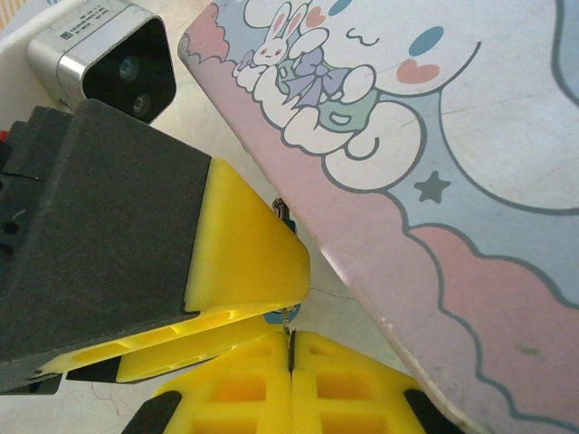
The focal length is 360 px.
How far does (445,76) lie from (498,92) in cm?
1.1

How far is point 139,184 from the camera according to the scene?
0.250ft

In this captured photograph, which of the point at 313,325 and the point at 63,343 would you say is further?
the point at 313,325

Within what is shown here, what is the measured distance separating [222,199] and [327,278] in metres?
0.08

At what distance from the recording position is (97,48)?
116 millimetres

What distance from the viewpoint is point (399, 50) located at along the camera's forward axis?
0.259 feet

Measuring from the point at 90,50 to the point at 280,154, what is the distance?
80 mm

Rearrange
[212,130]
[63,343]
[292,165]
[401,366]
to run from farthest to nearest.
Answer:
[212,130]
[401,366]
[292,165]
[63,343]

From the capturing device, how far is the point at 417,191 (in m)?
0.06

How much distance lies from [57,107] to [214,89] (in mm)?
61

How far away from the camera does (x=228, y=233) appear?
3.13 inches

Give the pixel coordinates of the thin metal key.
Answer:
(286,324)

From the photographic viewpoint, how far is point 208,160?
0.08 m

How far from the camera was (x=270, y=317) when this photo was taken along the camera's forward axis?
0.406 feet

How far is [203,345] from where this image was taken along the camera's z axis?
0.384 ft

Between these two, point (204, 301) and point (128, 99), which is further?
point (128, 99)

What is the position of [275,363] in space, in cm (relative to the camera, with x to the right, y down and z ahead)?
(-0.2, 3.0, 7.4)

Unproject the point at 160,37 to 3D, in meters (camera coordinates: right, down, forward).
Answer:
(-0.048, -0.070, 0.136)
